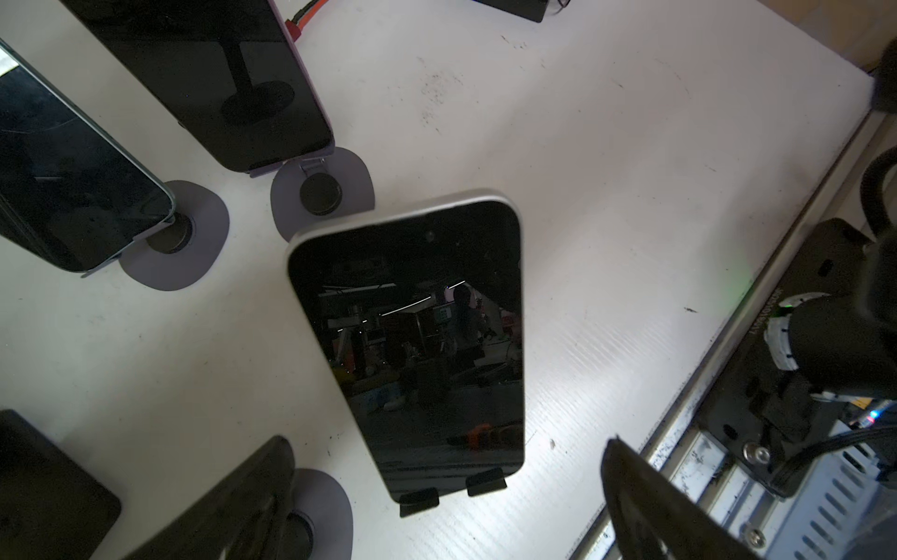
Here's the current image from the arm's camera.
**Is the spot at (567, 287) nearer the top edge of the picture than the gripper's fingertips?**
Yes.

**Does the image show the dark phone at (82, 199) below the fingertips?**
No.

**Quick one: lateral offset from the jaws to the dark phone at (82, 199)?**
Close to 0.201 m left.

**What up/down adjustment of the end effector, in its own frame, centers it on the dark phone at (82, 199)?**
Shift 0.047 m up to line up.

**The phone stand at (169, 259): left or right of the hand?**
I'm going with left.

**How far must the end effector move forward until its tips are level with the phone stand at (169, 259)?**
About 0.161 m.

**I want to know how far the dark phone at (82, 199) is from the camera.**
I'd say 0.172 m.

